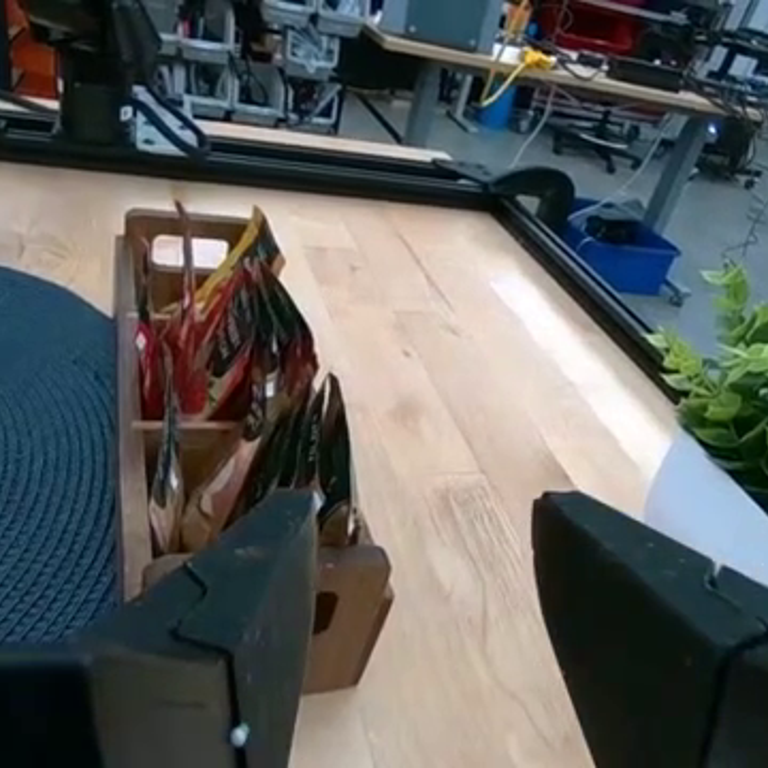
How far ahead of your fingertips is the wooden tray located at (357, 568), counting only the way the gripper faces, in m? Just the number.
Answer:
0.066
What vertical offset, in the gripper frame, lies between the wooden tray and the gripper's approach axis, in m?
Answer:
0.059 down
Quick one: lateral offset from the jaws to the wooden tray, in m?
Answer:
0.011 to the left
